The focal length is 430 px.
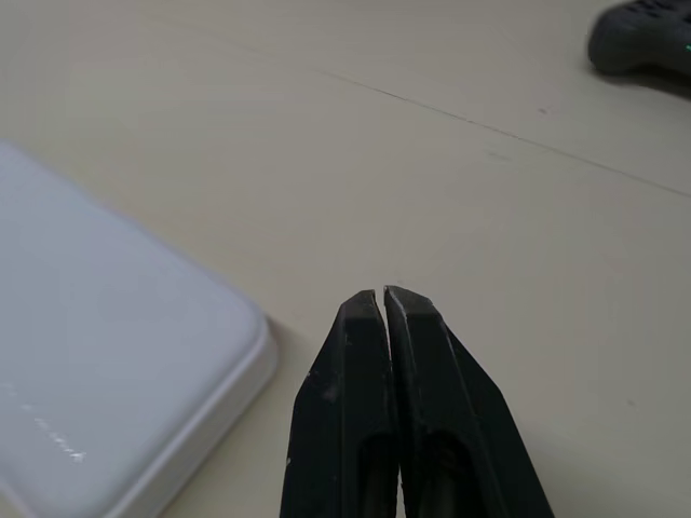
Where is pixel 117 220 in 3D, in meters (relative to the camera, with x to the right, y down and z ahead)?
(-0.096, -0.017, 0.184)

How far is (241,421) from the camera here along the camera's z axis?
148mm

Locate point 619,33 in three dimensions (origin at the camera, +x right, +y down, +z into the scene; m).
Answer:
(0.185, -0.149, 0.277)

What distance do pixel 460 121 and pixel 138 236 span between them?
0.199 meters

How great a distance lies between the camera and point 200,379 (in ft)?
0.467

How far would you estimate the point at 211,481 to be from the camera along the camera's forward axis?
137mm

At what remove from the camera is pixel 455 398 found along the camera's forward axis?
62 mm

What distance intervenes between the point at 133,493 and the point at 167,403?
27 mm

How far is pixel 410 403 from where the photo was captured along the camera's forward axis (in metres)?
0.063

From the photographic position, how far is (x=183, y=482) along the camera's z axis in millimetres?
135

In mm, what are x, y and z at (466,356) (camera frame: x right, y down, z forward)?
(21, 16, 71)

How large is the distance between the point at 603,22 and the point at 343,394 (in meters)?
0.333

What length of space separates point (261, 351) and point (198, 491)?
4.8cm

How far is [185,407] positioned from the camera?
0.138m

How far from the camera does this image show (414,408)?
0.202ft

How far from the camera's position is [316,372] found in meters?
0.069
